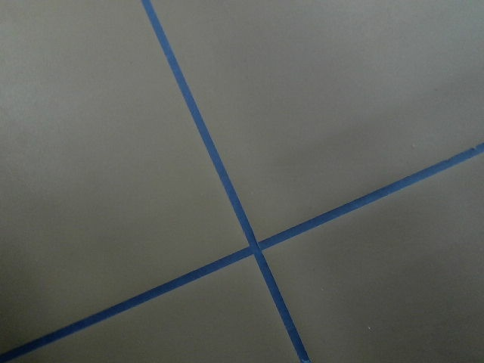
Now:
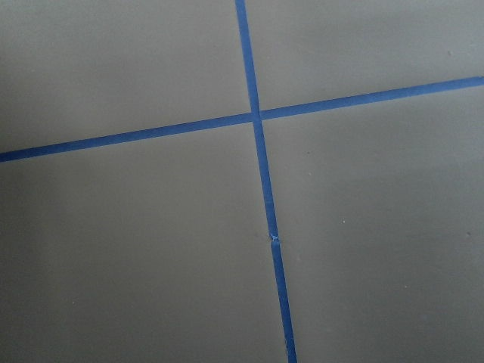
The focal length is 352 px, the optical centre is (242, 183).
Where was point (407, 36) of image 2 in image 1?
[371, 142]
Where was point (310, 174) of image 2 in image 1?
[322, 290]
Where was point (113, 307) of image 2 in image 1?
out of view
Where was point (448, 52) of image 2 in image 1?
[411, 146]
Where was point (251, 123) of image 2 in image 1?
[252, 256]
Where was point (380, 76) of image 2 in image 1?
[357, 182]
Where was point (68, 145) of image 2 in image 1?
[83, 323]
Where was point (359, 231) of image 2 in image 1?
[386, 333]
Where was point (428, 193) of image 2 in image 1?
[439, 278]
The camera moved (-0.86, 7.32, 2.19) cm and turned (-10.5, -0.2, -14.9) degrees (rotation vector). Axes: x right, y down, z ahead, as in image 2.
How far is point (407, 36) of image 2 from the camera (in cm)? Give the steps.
Same point in image 1: (371, 142)
Lens distortion: small
Corrected for the turn = (371, 142) rotated by (10.5, 0.2, 14.9) degrees = (391, 112)
Parallax in y = 112 − 36 = 76 px
Pixels from centre = 112 − 183 = -71 px
Depth = (focal length × move down − pixels from centre × move ahead) ÷ parallax = (352 × 7.32 − (-71) × 2.19) ÷ 76 = (2576.64 − (-155.49)) ÷ 76 = 2732.13 ÷ 76 = 35.9 cm
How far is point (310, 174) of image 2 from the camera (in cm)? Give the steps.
Same point in image 1: (322, 290)
Lens distortion: small
Corrected for the turn = (322, 290) rotated by (10.5, 0.2, 14.9) degrees = (299, 239)
Parallax in y = 239 − 174 = 65 px
Pixels from centre = 239 − 183 = 56 px
Depth = (focal length × move down − pixels from centre × move ahead) ÷ parallax = (352 × 7.32 − 56 × 2.19) ÷ 65 = (2576.64 − 122.64) ÷ 65 = 2454 ÷ 65 = 37.8 cm
